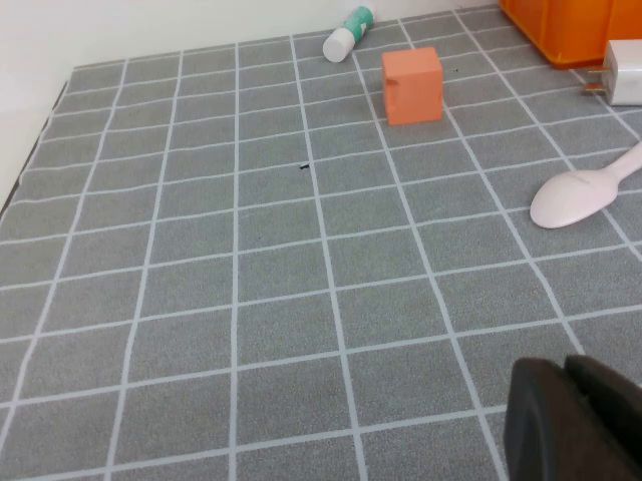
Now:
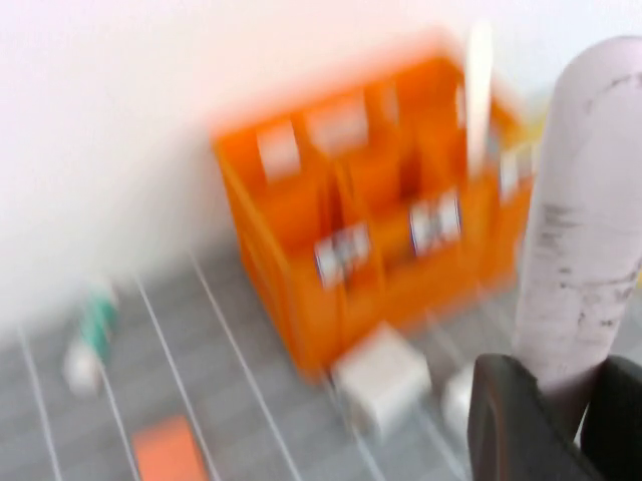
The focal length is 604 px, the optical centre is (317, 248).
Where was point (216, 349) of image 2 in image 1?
[462, 48]
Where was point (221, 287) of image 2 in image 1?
[474, 18]
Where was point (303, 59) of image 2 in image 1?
out of view
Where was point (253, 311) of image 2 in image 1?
[505, 32]
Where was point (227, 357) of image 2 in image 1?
[472, 53]
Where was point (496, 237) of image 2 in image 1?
out of view
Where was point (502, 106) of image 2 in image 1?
out of view
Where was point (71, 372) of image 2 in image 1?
[326, 49]
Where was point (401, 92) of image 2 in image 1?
out of view
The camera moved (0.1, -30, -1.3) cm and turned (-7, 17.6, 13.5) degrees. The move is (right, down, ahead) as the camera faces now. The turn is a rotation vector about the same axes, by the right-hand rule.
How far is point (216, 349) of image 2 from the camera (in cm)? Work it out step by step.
In image 1: (462, 48)
Lens distortion: small
Without the rotation = (462, 48) rotated by (7, -17.6, -13.5) degrees = (216, -42)
Disparity in y = -42 - 349 = -391 px
Pixels from centre = -42 - 248 = -290 px
Depth = (focal length × move down - pixels from centre × move ahead) / disparity = (604 × (-30) - (-290) × (-1.3)) / (-391) = (-18120 - 377) / (-391) = -18497 / (-391) = 47.3 cm
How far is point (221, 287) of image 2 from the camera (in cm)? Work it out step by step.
In image 1: (474, 18)
Lens distortion: small
Without the rotation = (474, 18) rotated by (7, -17.6, -13.5) degrees = (221, -76)
Disparity in y = -76 - 287 = -363 px
Pixels from centre = -76 - 248 = -324 px
Depth = (focal length × move down - pixels from centre × move ahead) / disparity = (604 × (-30) - (-324) × (-1.3)) / (-363) = (-18120 - 421.2) / (-363) = -18541.2 / (-363) = 51.1 cm
